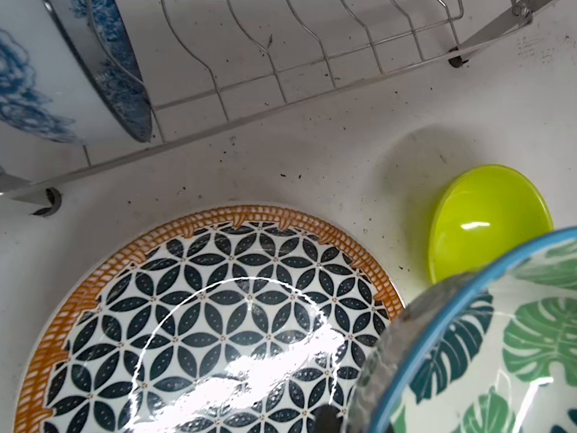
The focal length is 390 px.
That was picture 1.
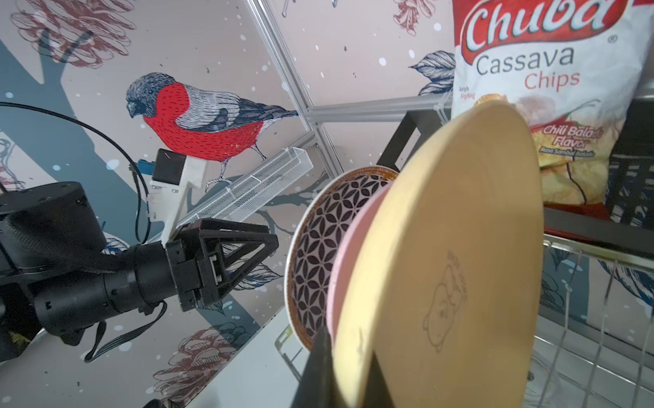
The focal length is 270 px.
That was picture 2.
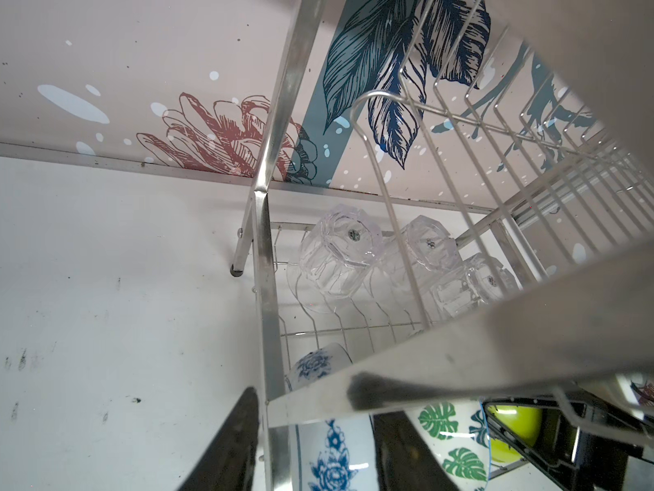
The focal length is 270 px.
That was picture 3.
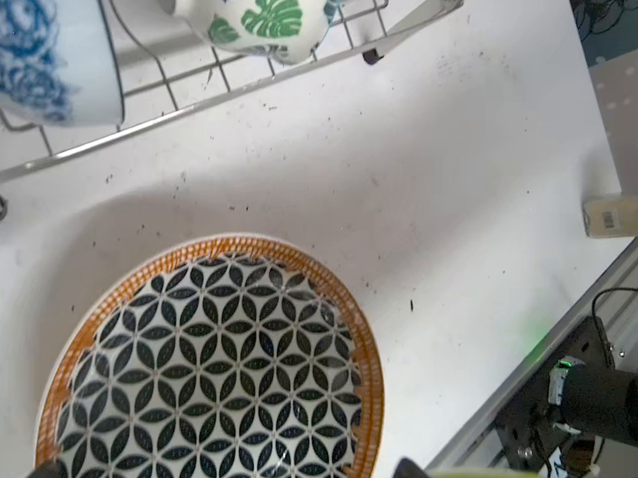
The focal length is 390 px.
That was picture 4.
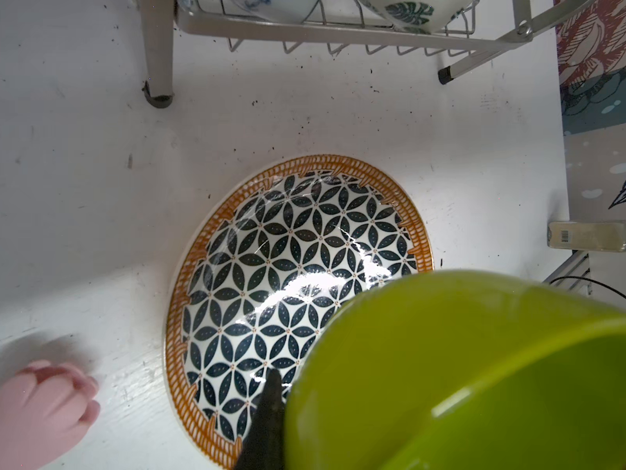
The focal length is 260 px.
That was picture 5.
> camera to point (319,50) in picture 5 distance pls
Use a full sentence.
The camera sees point (319,50) in picture 5 at a depth of 22.6 centimetres.
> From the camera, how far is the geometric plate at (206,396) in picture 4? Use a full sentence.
Seen from the camera, the geometric plate at (206,396) in picture 4 lies at a depth of 22.5 centimetres.
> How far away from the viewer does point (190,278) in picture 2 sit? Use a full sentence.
From the lens, point (190,278) in picture 2 is about 26.4 centimetres away.
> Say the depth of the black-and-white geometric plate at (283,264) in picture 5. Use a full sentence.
The picture puts the black-and-white geometric plate at (283,264) in picture 5 at a depth of 19.1 centimetres.
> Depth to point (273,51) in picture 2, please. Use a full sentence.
Along the camera's viewing axis, point (273,51) in picture 2 is 70.0 centimetres out.
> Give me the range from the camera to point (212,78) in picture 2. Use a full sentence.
The scene depth at point (212,78) in picture 2 is 65.7 centimetres.
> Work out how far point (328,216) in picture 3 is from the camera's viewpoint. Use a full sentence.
Point (328,216) in picture 3 appears at a camera distance of 26.5 centimetres.
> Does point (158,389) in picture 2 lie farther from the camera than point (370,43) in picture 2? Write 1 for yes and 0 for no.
1
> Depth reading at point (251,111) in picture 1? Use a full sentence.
Point (251,111) in picture 1 lies at roughly 26.7 centimetres from the camera.
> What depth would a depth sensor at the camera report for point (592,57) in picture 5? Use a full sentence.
The camera sees point (592,57) in picture 5 at a depth of 50.5 centimetres.
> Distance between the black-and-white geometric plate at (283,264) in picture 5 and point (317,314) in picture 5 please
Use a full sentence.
From the black-and-white geometric plate at (283,264) in picture 5 to point (317,314) in picture 5 it is 5.0 centimetres.
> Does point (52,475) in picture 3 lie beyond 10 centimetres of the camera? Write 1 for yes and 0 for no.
1
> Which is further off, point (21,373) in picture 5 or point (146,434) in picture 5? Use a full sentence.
Between point (146,434) in picture 5 and point (21,373) in picture 5, the one that lies farther from the camera is point (146,434) in picture 5.
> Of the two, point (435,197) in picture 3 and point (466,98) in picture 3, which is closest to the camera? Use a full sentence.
Of point (435,197) in picture 3 and point (466,98) in picture 3, nearest the camera position is point (466,98) in picture 3.
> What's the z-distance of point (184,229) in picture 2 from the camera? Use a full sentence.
The distance from the camera to point (184,229) in picture 2 is 28.7 centimetres.
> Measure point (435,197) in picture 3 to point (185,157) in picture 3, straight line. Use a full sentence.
The vector from point (435,197) in picture 3 to point (185,157) in picture 3 has a length of 50.8 centimetres.
